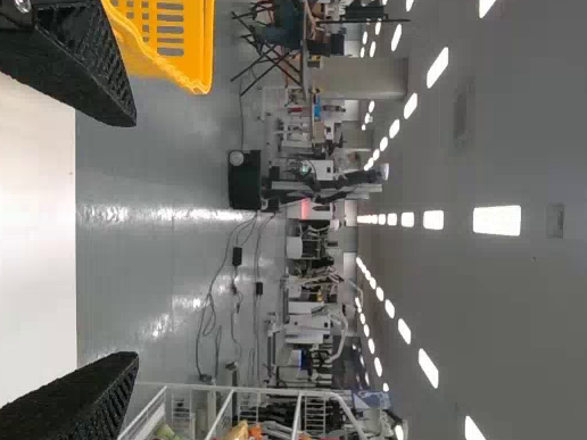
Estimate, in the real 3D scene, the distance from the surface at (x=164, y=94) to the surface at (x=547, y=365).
Around 10.9 ft.
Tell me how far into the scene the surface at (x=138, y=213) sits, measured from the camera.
Looks like 8.0 ft.
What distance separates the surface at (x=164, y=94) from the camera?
9.2 ft, roughly.
